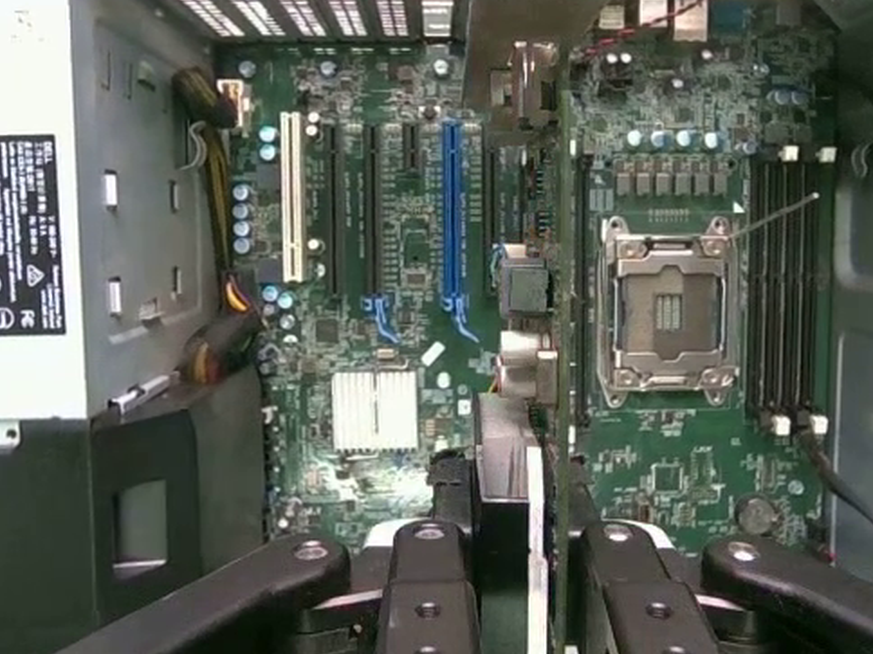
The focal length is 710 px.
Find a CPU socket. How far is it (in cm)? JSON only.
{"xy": [668, 287], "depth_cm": 38.1}
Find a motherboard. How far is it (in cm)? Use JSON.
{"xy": [399, 233], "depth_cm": 37.6}
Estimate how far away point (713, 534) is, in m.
0.393
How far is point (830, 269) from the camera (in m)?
0.387
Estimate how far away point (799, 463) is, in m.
0.393
